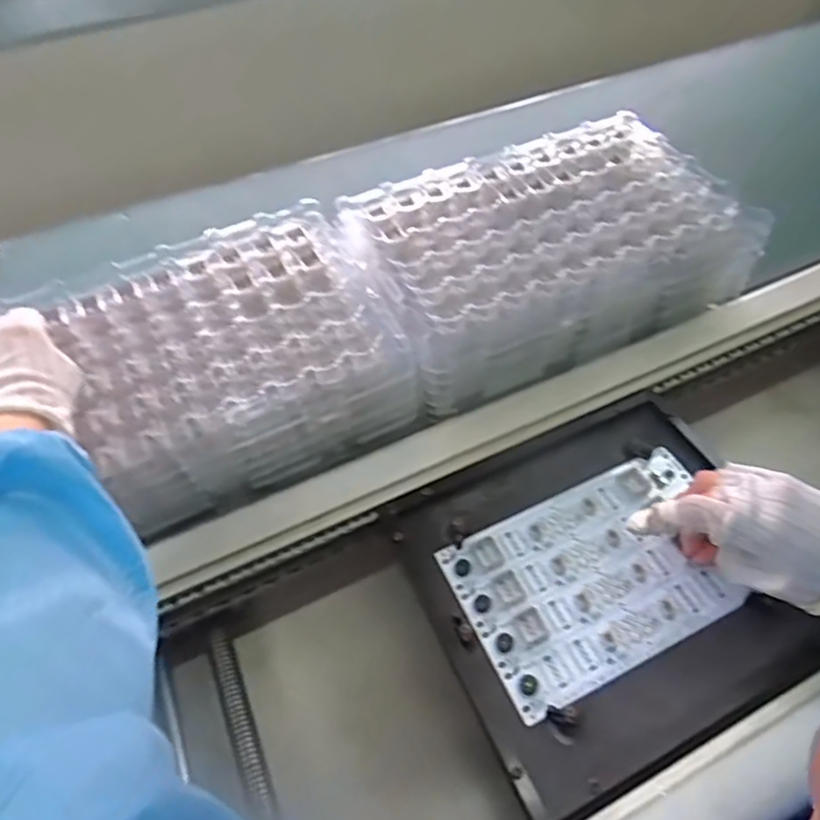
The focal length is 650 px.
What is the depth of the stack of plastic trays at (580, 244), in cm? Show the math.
Endpoints: (416, 361), (772, 219)
True size ~ 36.8 cm
Apparent size = sqrt((772 - 416)**2 + (361 - 219)**2) = 383 px
Distance = focal length * true size / apparent size = 650 * 36.8 / 383 = 62.5 cm
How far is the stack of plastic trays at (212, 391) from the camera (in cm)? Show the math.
Endpoints: (75, 424), (392, 291)
True size ~ 28.9 cm
Apparent size = sqrt((392 - 75)**2 + (424 - 291)**2) = 344 px
Distance = focal length * true size / apparent size = 650 * 28.9 / 344 = 54.6 cm
